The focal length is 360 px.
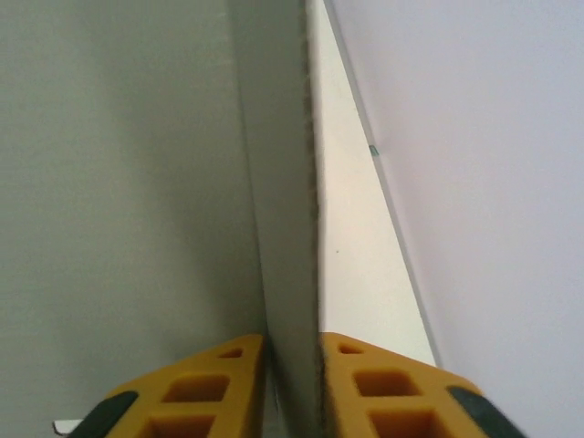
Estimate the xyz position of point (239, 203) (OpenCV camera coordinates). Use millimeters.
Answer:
(-13, -4, 87)

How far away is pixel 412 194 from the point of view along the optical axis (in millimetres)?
471

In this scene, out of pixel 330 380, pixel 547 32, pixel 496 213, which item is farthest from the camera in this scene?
pixel 496 213

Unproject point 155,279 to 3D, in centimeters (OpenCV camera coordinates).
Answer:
(-3.4, 1.5, 8.9)

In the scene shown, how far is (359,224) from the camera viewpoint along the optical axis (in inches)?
16.84

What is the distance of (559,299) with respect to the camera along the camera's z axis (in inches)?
14.74

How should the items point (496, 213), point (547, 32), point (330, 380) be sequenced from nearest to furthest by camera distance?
point (330, 380), point (547, 32), point (496, 213)

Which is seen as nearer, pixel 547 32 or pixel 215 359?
pixel 215 359

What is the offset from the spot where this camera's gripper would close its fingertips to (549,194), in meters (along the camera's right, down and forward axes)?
(0.254, -0.059, 0.257)

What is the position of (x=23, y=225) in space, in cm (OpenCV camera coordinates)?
(-6.5, 0.2, 8.5)

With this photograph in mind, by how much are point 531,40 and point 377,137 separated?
0.638 feet

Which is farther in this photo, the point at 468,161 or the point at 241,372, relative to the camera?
the point at 468,161

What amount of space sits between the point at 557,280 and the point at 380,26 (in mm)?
350

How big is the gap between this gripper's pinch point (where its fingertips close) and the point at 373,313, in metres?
0.357

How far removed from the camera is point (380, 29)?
43.0 cm

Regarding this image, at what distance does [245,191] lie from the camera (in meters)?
0.087

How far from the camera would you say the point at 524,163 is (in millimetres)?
360

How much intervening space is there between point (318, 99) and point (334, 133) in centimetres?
4.4

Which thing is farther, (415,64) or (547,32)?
(415,64)

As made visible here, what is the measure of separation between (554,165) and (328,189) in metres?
0.222

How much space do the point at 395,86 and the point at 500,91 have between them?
12.3 cm

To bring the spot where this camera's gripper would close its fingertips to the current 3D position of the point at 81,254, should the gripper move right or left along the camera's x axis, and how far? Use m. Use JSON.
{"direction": "left", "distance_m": 0.053}

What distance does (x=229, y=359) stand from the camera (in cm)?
7.6

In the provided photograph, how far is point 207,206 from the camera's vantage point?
8.7 centimetres

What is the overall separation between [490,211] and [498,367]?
21.2 cm

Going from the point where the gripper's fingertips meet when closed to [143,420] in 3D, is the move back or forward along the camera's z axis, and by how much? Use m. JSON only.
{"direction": "back", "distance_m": 0.037}

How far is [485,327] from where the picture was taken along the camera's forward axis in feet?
1.483
